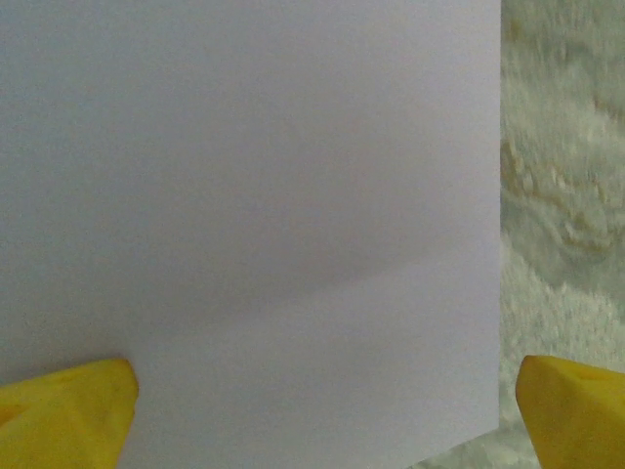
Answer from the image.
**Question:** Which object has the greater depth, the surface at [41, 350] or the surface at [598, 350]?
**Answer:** The surface at [598, 350] is further.

